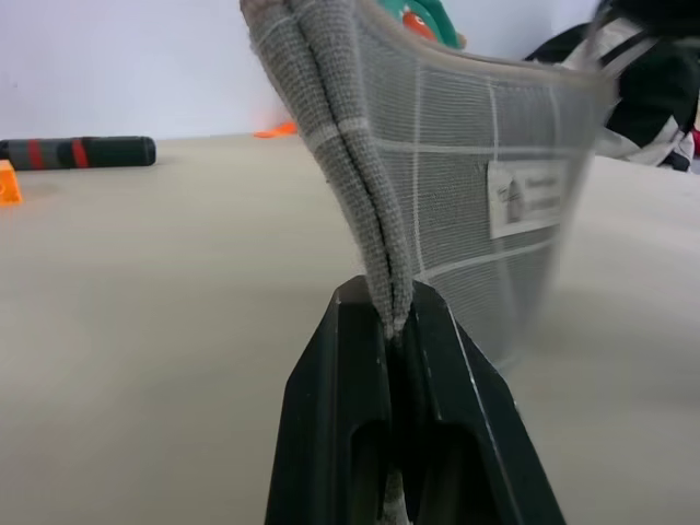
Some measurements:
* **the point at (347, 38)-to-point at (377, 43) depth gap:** 3.2 cm
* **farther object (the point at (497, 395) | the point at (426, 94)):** The point at (426, 94)
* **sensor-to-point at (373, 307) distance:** 7.0 cm
